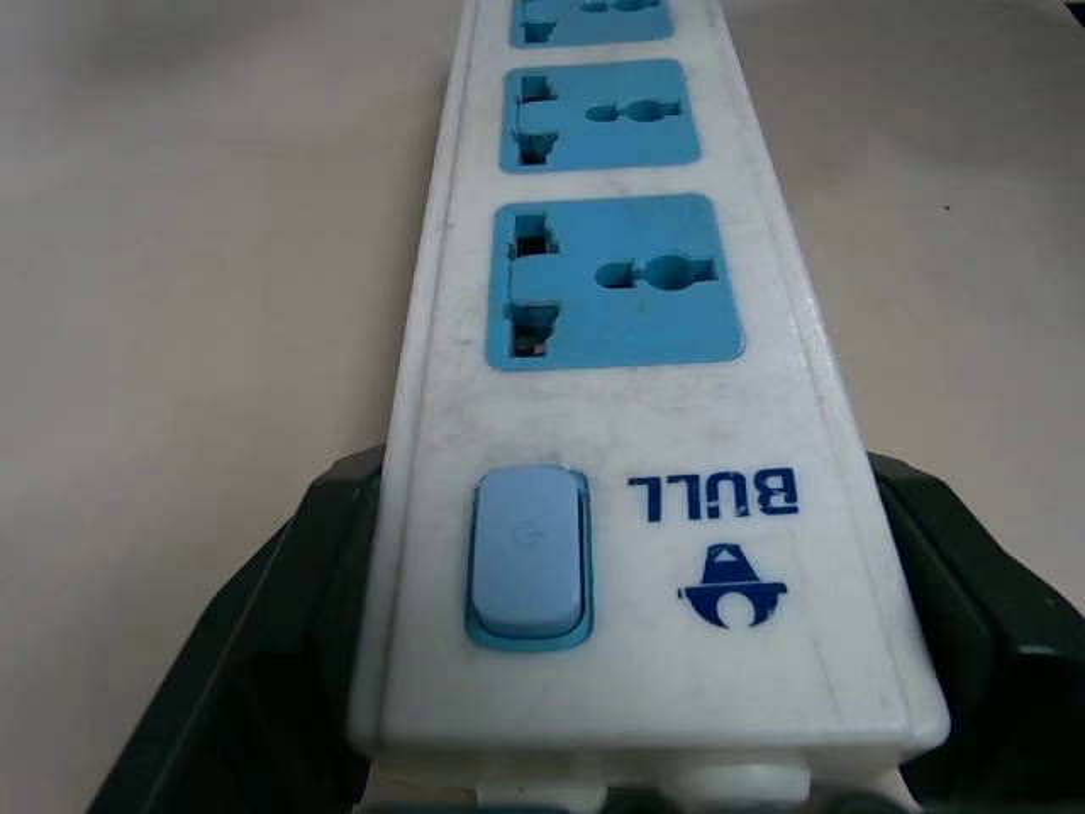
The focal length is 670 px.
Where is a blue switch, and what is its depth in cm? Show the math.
Pixel: (533, 555)
Edges: (528, 465), (528, 650)
Apparent size = 650 - 465 = 185 px
Physical size: about 1.9 cm
Distance from the camera = focal length * physical size / apparent size = 670 * 1.9 / 185 = 6.9 cm
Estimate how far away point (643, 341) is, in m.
0.083
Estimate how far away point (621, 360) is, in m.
0.082
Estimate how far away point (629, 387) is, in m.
0.079
